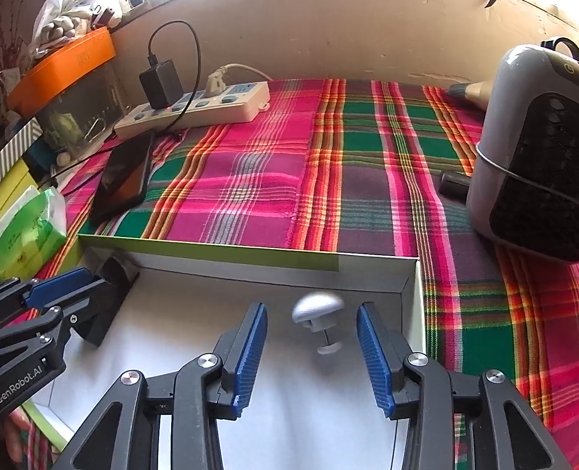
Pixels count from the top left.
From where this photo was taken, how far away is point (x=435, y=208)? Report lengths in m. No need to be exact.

0.17m

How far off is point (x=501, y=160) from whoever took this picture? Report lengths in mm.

103mm

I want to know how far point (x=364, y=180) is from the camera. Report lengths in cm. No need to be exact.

20cm

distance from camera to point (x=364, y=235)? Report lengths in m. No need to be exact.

0.17m

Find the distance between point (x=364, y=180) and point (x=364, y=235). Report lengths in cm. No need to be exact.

5cm

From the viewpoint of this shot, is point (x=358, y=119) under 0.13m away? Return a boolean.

False

